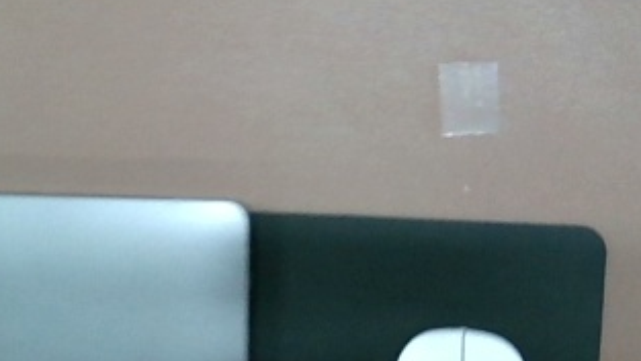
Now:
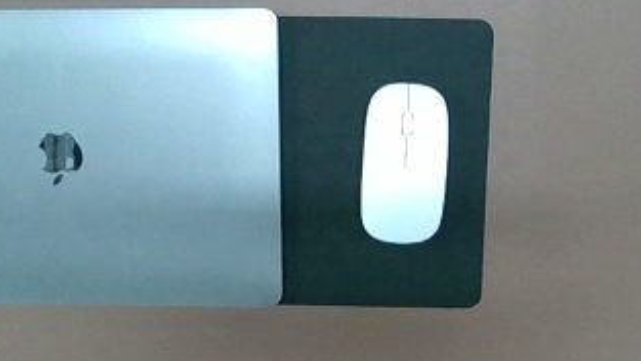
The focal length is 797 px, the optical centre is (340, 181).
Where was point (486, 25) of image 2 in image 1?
[594, 237]
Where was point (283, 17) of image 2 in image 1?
[260, 214]
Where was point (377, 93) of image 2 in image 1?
[412, 345]
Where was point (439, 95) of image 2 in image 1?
[514, 351]
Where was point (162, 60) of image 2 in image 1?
[61, 280]
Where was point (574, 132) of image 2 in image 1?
out of view
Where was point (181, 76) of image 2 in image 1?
[89, 307]
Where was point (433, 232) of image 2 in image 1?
out of view
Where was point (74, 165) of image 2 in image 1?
out of view
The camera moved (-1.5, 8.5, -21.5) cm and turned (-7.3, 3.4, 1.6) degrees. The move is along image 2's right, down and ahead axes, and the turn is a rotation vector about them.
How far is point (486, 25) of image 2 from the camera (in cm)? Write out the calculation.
Same point in image 1: (594, 237)
Lens distortion: small
With the camera's turn undone = (594, 237) rotated by (7.3, -3.4, -1.6) degrees = (543, 129)
Disparity in y = 129 - 25 = 104 px
Pixels from centre = 129 - 181 = -52 px
Depth = (focal length * move down - pixels from centre * move ahead) / disparity = (797 * 8.5 - (-52) * (-21.5)) / 104 = (6774.5 - 1118) / 104 = 5656.5 / 104 = 54.4 cm
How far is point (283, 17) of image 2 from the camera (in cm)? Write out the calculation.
Same point in image 1: (260, 214)
Lens distortion: small
With the camera's turn undone = (260, 214) rotated by (7.3, -3.4, -1.6) degrees = (211, 115)
Disparity in y = 115 - 17 = 98 px
Pixels from centre = 115 - 181 = -66 px
Depth = (focal length * move down - pixels from centre * move ahead) / disparity = (797 * 8.5 - (-66) * (-21.5)) / 98 = (6774.5 - 1419) / 98 = 5355.5 / 98 = 54.6 cm
